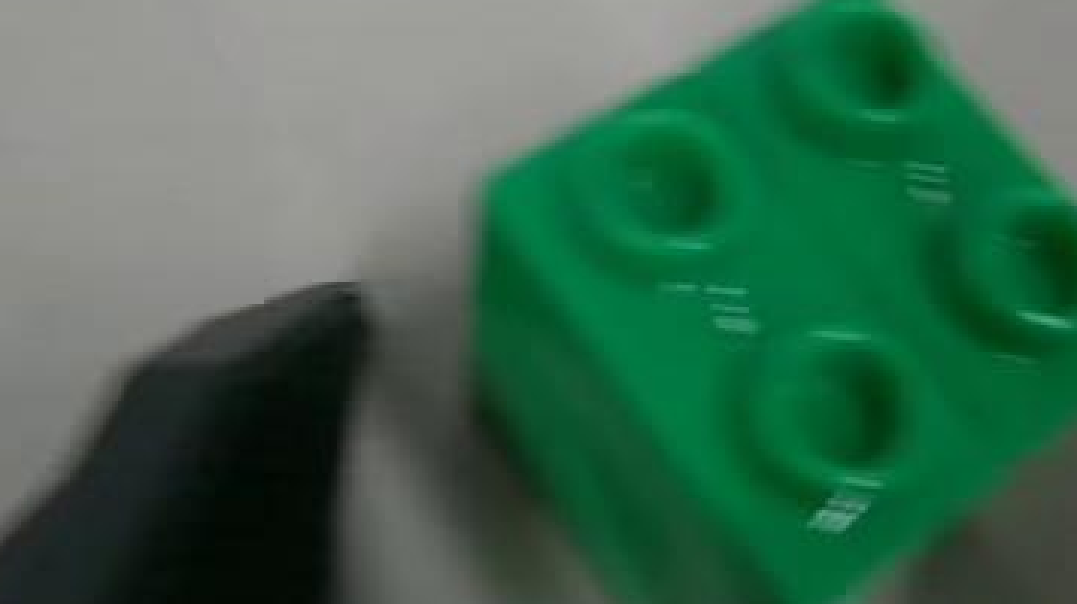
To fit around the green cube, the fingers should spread 1.8 inches.
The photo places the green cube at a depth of 3.1 inches.
